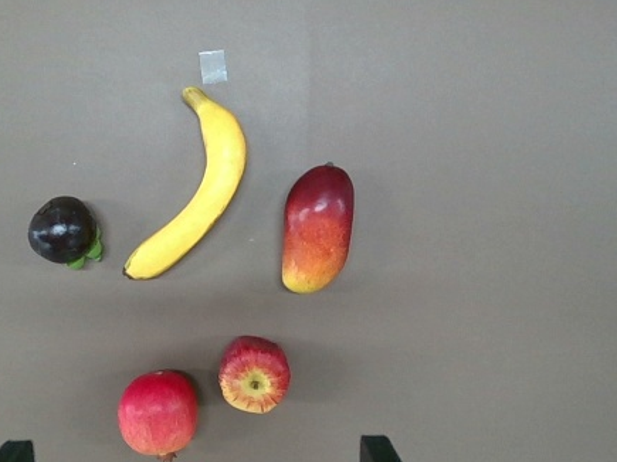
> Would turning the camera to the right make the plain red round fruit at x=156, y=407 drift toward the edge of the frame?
yes
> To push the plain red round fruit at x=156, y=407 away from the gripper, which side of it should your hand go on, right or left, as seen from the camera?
right
